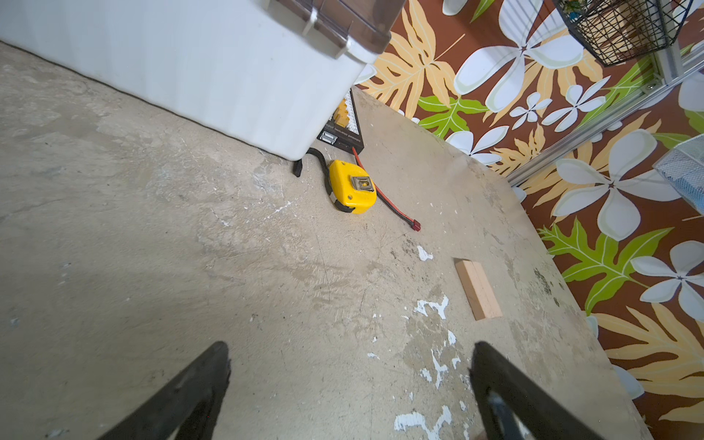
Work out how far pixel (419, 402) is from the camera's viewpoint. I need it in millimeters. Around 220 millimeters.
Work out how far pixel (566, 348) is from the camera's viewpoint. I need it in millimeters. Around 442 millimeters.
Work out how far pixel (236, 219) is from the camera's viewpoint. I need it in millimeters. Around 205 millimeters.
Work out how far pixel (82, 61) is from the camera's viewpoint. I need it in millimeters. Around 175 millimeters.
